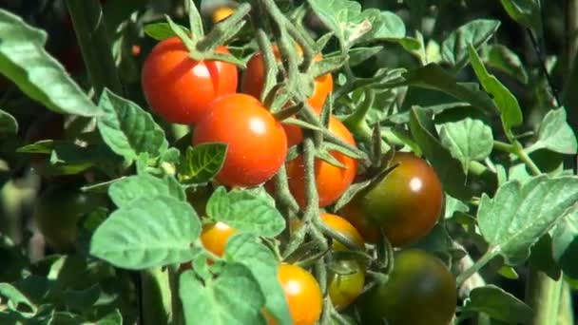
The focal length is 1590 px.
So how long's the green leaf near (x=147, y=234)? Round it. About 3 cm, I think.
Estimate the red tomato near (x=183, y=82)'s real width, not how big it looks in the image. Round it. Somewhere near 3 cm.
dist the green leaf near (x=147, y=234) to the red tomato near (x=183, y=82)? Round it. About 8 cm.
